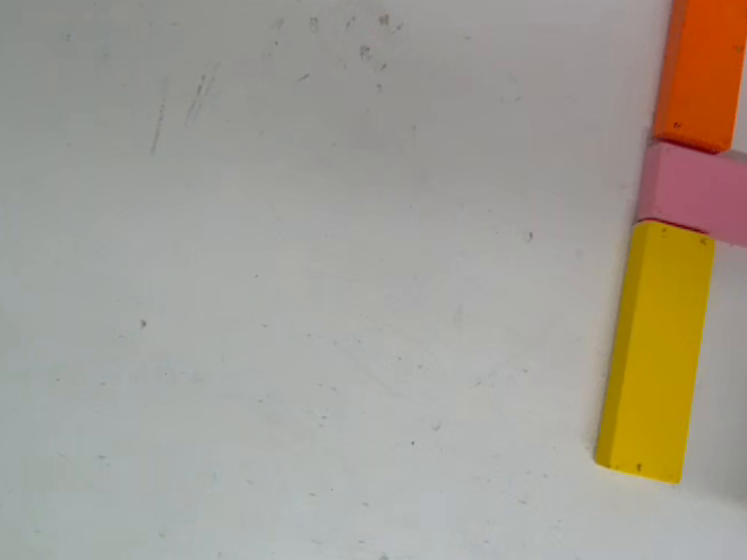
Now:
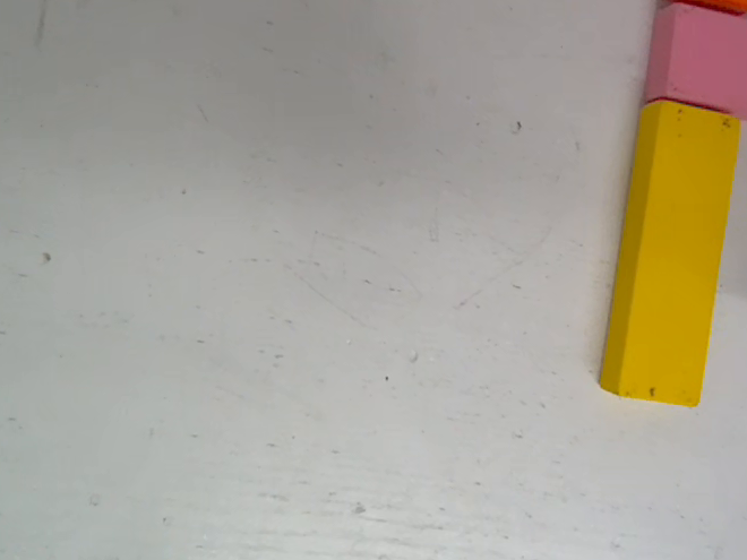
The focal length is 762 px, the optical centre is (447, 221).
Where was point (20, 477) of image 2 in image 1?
[104, 508]
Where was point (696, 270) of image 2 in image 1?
[677, 364]
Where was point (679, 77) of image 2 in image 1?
[663, 202]
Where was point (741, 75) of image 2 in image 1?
[715, 203]
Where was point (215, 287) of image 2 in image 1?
[276, 357]
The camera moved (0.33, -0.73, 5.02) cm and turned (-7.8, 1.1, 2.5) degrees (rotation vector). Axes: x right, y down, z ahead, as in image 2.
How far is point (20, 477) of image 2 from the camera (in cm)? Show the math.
In image 1: (104, 508)
Lens distortion: small, but non-square pixels can throw off triangulation
Depth by eye ≈ 21.5 cm
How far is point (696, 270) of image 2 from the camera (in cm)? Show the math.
In image 1: (677, 364)
Lens distortion: small, but non-square pixels can throw off triangulation
Depth by eye ≈ 24.2 cm
